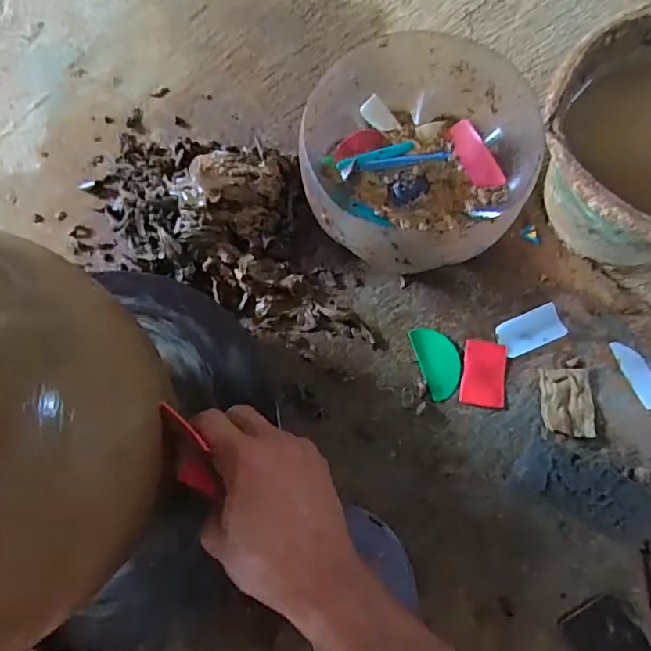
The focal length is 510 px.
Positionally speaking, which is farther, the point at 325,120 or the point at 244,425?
the point at 325,120

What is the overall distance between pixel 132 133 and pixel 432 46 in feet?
1.27

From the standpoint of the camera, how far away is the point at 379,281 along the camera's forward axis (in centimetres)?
60.8

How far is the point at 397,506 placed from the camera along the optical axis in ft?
1.77

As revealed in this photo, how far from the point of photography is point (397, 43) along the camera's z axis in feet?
1.85

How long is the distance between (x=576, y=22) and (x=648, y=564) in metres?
0.67

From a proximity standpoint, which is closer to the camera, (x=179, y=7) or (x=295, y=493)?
(x=295, y=493)

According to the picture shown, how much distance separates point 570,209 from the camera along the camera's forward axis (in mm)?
533

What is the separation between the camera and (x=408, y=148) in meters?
0.63

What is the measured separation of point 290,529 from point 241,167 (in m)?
0.43

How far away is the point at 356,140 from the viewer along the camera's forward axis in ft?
2.07

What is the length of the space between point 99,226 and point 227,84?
255mm

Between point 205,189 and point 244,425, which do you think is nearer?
point 244,425

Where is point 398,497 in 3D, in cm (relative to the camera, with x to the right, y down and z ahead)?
(7.8, 18.2, 54.2)

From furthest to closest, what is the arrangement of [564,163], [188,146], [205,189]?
[188,146] → [205,189] → [564,163]

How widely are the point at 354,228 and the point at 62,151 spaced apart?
42.1 cm

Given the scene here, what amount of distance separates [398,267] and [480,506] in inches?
10.47

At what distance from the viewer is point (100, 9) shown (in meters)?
0.73

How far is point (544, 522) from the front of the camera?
0.53 m

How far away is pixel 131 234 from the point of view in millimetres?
619

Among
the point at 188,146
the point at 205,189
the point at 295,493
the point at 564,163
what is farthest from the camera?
the point at 188,146

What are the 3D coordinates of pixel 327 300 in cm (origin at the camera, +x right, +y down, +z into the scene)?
(0.2, -2.9, 60.1)

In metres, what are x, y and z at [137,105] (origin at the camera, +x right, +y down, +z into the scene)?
(-0.249, -0.291, 0.677)
